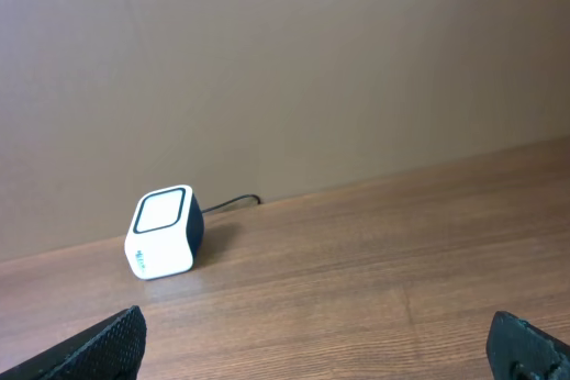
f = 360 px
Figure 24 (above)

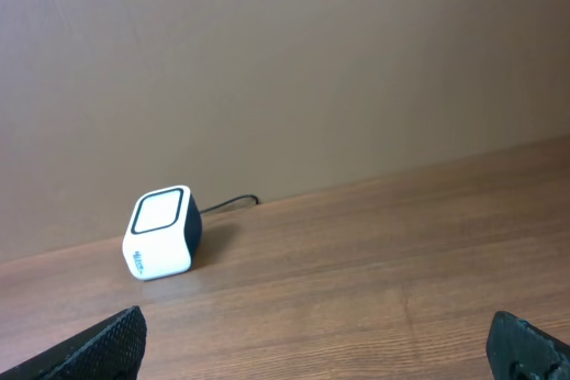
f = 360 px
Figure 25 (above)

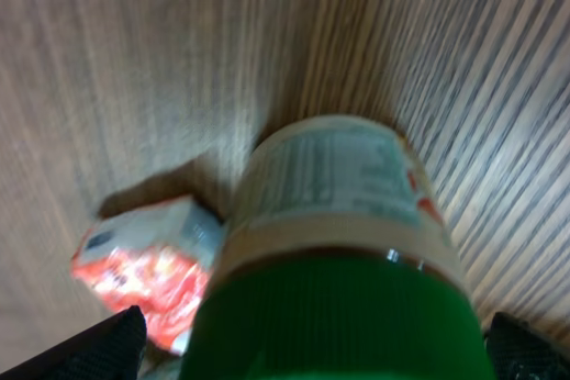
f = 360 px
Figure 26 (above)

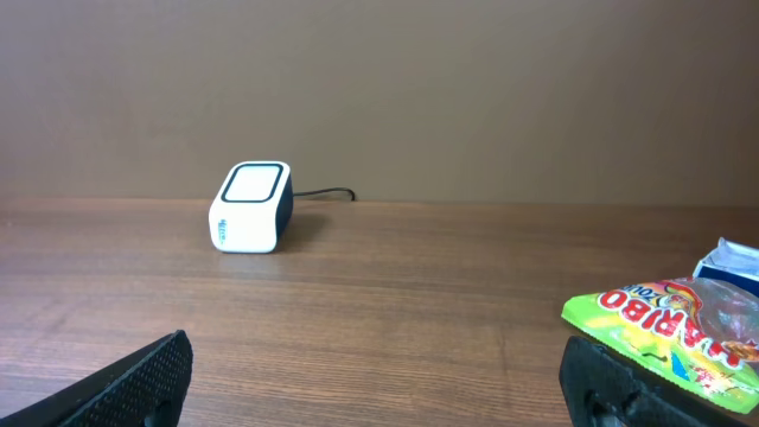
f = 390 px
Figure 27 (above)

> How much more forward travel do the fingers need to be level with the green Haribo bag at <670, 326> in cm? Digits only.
16.8
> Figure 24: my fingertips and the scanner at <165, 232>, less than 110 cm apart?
Yes.
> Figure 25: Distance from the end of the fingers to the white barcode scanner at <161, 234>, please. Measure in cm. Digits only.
43.7
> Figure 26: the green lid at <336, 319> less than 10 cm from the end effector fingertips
Yes.
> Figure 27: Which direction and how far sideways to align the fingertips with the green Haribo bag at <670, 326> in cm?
right 23.4
